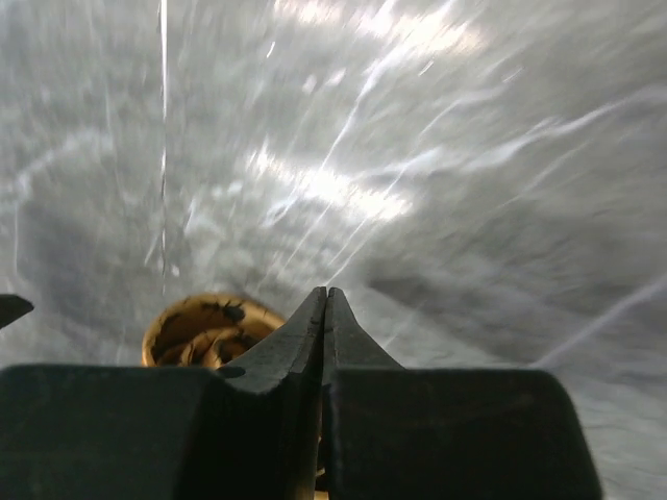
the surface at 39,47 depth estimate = 8 inches
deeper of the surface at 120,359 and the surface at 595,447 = the surface at 120,359
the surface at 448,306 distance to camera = 6 inches
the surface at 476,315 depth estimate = 6 inches
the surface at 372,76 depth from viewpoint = 5 inches
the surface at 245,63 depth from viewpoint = 6 inches
